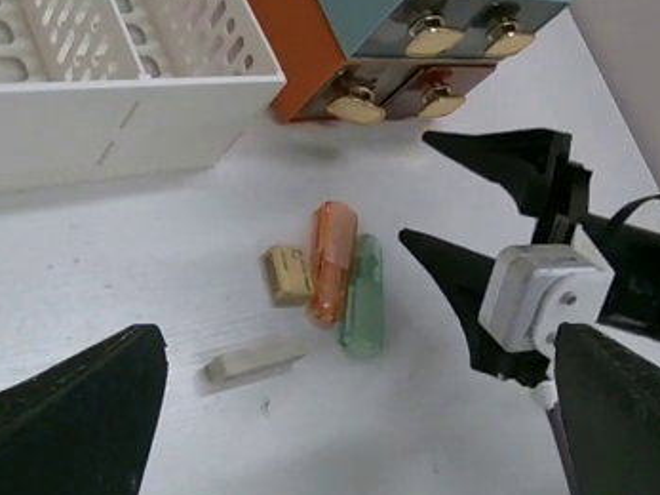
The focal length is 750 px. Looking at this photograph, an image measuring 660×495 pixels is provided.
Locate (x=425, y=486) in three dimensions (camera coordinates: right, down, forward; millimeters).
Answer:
(57, 143, 440)

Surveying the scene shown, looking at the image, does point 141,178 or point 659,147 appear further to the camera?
point 659,147

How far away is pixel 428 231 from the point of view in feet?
1.788

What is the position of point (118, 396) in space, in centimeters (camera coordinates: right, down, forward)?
(-3.5, 2.5, 12.7)

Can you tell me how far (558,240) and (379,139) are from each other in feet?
0.760

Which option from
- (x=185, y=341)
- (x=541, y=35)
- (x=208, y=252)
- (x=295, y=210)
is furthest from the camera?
(x=541, y=35)

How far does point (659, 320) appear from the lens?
36.4 cm

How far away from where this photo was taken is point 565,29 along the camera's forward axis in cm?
82.3

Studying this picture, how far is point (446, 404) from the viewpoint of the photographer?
0.479m

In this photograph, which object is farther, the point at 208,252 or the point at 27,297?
the point at 208,252

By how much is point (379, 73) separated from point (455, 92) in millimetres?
102

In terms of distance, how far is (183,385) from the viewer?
38.6 cm

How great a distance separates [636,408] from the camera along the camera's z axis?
9.8cm

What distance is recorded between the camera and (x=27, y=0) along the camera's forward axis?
421 mm

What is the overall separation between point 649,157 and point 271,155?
1.640 ft

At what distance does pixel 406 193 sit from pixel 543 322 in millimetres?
259

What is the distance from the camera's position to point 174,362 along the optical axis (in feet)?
1.276

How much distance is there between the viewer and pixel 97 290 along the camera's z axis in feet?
1.259

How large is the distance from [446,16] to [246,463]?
11.16 inches

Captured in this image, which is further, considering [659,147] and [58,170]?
[659,147]

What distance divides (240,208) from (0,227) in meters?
0.137

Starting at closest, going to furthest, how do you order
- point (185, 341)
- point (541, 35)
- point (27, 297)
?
point (27, 297) → point (185, 341) → point (541, 35)

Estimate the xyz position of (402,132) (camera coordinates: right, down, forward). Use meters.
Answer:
(0.057, -0.089, 0.578)
